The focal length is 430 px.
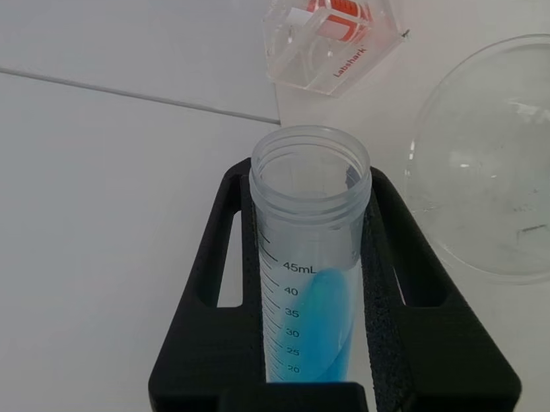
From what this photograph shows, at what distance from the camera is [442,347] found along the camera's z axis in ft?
0.232

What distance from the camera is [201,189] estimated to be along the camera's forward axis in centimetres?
39.7

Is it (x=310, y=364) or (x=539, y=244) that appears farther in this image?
(x=539, y=244)

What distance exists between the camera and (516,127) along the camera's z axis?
0.238 meters

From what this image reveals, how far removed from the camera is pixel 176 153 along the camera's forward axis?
15.74 inches

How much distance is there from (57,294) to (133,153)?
5.35 inches

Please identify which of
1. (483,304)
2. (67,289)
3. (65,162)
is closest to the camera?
(483,304)

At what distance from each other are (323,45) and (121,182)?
0.661 ft

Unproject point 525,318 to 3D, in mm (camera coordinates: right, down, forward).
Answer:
(139, 62, 239)

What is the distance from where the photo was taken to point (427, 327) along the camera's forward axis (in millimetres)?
74

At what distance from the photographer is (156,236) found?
0.357m

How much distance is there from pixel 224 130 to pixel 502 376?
15.49 inches

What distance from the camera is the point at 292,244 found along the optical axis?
110 mm

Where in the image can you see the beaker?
(532,155)

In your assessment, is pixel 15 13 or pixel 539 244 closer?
pixel 539 244

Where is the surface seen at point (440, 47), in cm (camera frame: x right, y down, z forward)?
(11.5, -11.1, 29.3)

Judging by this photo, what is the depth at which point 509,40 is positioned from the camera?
243 mm

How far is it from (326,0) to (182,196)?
202 mm
